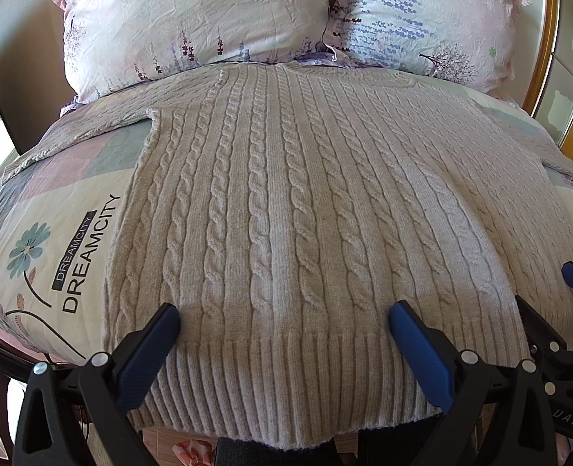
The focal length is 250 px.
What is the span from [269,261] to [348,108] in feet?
0.679

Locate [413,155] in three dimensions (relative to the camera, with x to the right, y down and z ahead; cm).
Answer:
(10.7, -6.6, 18.6)

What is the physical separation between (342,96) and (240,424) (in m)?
0.322

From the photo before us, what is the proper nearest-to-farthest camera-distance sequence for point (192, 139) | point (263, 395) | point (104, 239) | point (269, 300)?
point (263, 395), point (269, 300), point (104, 239), point (192, 139)

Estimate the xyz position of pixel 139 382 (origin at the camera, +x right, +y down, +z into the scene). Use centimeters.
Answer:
(-5.1, 5.1, 6.4)

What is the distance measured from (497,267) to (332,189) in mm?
116

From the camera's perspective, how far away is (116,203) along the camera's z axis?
163 millimetres

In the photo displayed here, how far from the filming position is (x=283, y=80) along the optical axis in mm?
307

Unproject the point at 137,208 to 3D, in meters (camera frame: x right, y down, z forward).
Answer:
(-0.097, -0.017, 0.144)

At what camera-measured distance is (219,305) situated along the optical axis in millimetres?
109

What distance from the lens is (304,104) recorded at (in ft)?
0.811

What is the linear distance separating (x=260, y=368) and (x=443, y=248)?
0.387ft

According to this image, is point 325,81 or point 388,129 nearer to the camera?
point 388,129

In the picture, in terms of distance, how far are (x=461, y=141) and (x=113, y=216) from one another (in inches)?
13.48

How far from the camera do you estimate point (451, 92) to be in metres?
0.322

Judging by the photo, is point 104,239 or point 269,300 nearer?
point 269,300

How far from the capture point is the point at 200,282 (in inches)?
4.58

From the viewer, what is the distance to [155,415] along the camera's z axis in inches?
3.20

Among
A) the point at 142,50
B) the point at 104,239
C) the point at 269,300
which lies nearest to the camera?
the point at 269,300

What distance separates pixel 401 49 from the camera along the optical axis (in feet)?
1.132

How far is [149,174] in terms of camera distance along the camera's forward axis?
0.166 meters

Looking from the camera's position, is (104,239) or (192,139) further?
(192,139)

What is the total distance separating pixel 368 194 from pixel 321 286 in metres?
0.075
